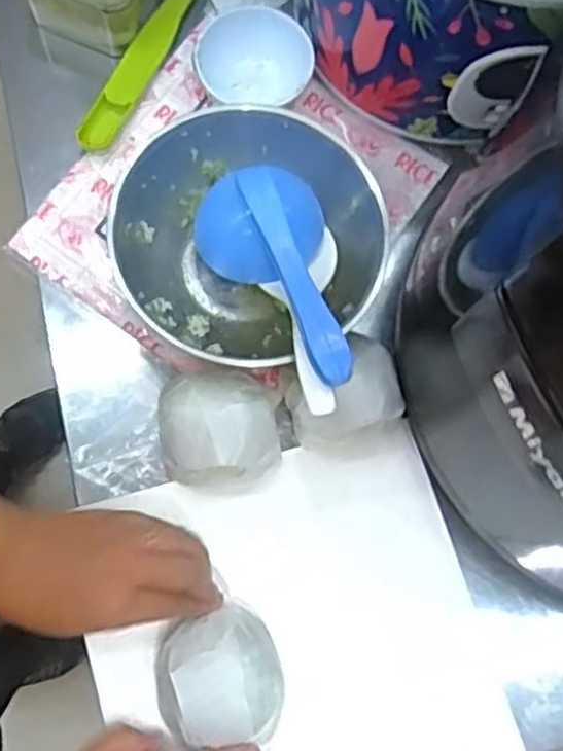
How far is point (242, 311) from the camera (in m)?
0.543
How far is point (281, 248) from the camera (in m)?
0.511
